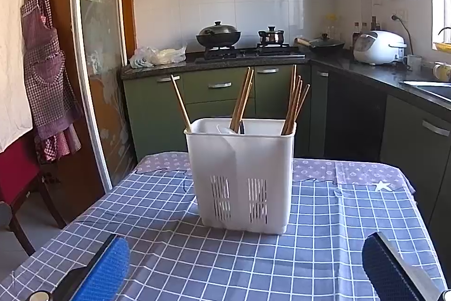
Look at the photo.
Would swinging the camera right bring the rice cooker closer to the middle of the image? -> yes
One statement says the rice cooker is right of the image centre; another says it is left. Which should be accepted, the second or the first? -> the first
